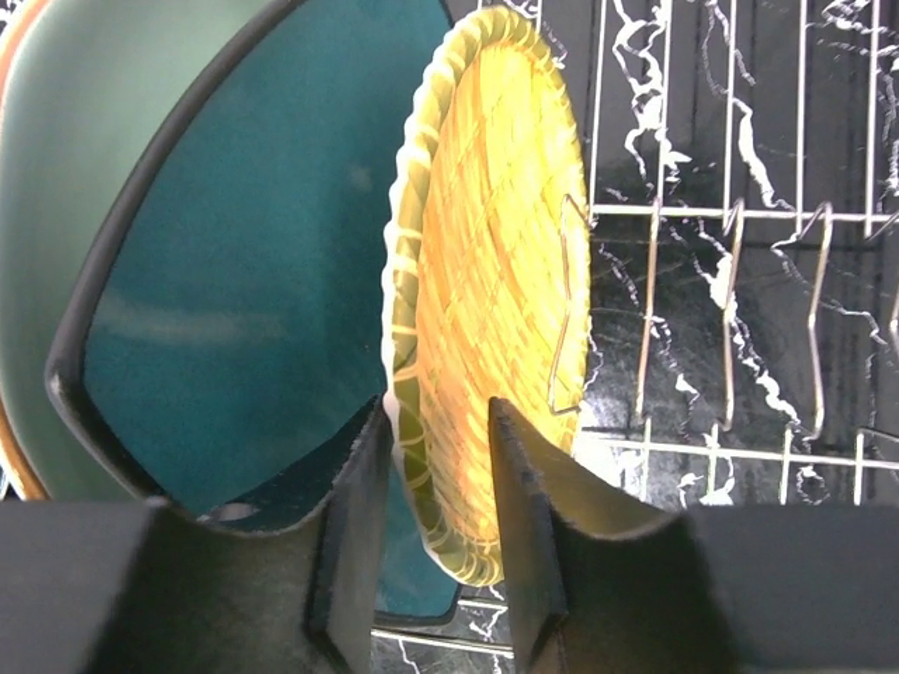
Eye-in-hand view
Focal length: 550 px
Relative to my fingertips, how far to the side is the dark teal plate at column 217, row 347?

Left 4.8 centimeters.

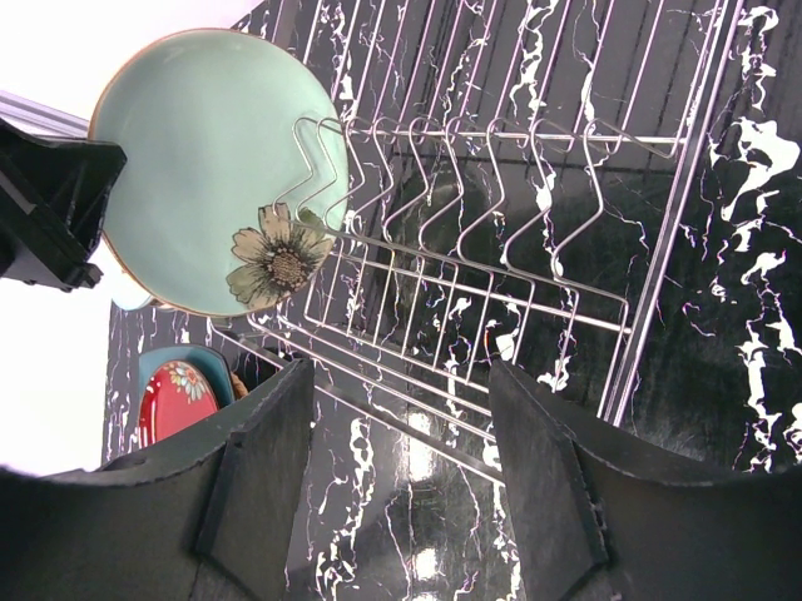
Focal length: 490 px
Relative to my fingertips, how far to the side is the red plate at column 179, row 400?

Left 23.7 centimeters.

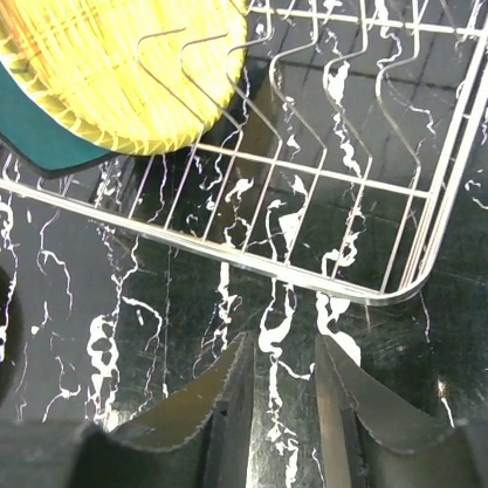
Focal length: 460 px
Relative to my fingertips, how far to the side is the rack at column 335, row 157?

Right 3.4 centimeters.

